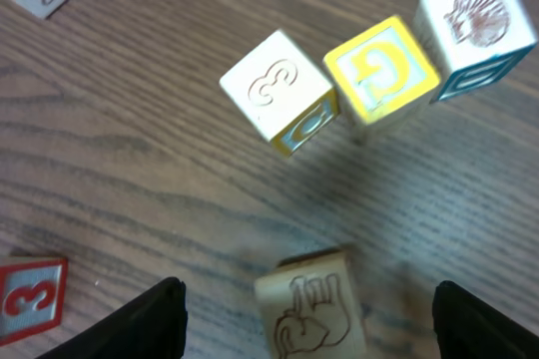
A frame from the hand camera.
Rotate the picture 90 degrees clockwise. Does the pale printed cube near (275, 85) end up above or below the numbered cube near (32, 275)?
Below
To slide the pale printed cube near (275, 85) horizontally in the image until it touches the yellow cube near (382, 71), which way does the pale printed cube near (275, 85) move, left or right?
Right
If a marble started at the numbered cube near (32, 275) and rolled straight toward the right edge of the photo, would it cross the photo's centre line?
Yes
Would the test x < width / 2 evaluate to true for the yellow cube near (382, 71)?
No
